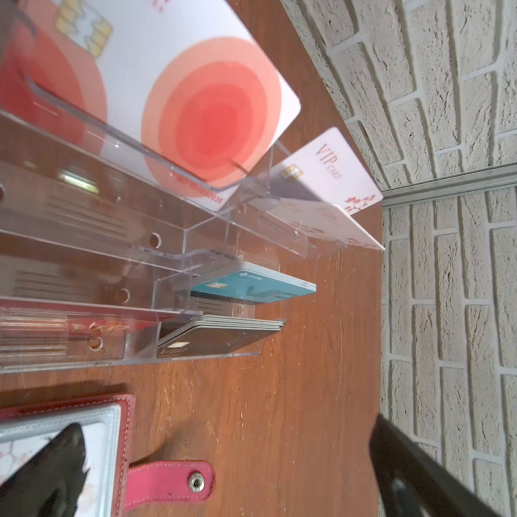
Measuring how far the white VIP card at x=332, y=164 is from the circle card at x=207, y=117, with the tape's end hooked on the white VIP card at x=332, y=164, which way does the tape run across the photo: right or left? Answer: left
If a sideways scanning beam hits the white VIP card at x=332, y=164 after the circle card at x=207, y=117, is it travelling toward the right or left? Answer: right
